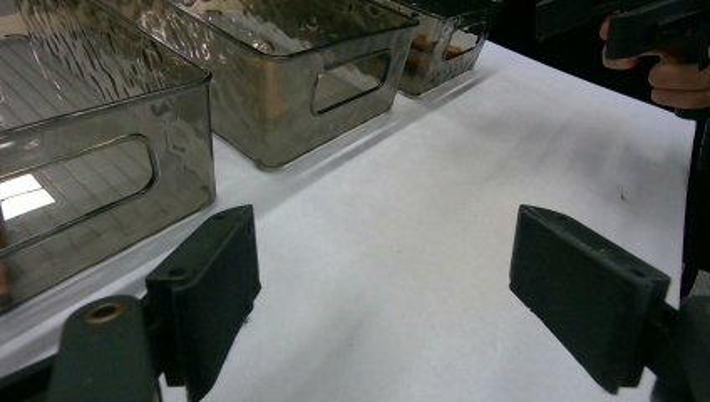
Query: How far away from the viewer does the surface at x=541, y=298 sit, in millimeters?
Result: 86 millimeters.
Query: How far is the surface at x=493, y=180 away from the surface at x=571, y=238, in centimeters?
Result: 21.2 centimeters.
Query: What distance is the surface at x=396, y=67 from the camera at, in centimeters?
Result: 28.5 centimeters.
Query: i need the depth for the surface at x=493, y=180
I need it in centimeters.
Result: 27.9 centimeters.
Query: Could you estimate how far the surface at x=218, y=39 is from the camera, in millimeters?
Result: 199 millimeters.
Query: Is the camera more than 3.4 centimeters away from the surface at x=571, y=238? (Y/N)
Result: Y.
